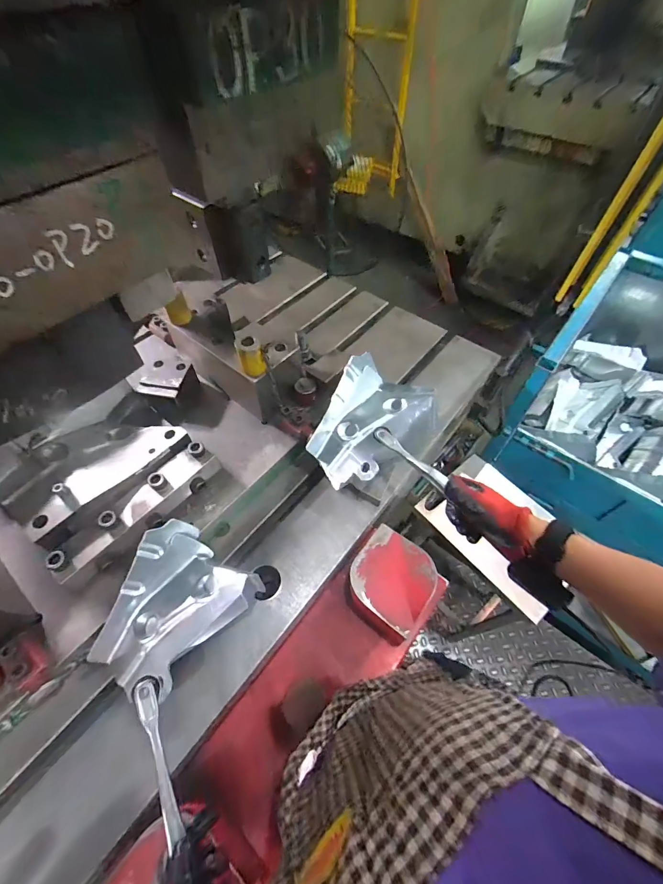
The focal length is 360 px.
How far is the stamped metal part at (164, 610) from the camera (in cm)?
47.2
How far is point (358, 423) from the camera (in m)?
0.562
